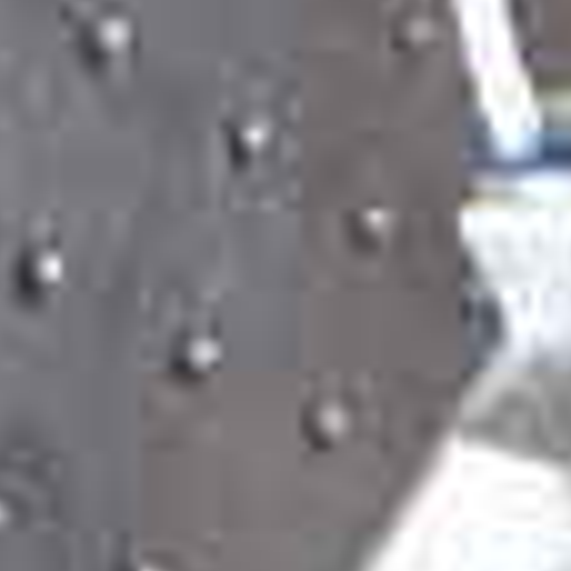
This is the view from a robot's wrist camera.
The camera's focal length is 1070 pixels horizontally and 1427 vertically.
1. i need the depth for the surface at x=125, y=445
I need it in m. Format: JSON
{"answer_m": 0.139}
2. How far off is the surface at x=475, y=485 from whoever took this picture, in m? Format: JSON
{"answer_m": 0.171}
3. Give me the difference in range between the surface at x=365, y=135 and the surface at x=95, y=265, the first being farther. I need it in m. Format: JSON
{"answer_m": 0.026}
4. Distance from the surface at x=95, y=265 to the surface at x=365, y=135, in m? Format: JSON
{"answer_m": 0.048}
